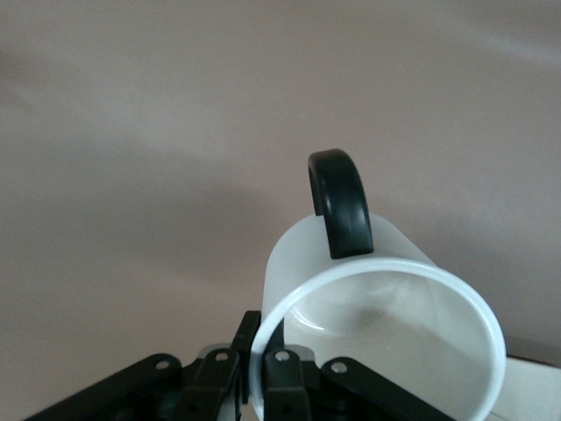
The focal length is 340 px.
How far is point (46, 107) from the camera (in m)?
0.39
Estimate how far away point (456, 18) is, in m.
0.35
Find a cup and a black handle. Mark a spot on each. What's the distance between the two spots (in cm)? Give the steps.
Cup: pixel (361, 298), depth ~ 20.2 cm
Black handle: pixel (337, 192), depth ~ 12.2 cm
Difference in the image plane ~ 6.4 cm
Depth difference = 20.2 - 12.2 = 8.0 cm
Total distance = sqrt(difference in the image plane**2 + depth difference**2) = sqrt(6.4**2 + 8.0**2) = 10.2 cm
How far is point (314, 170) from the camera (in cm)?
13.0
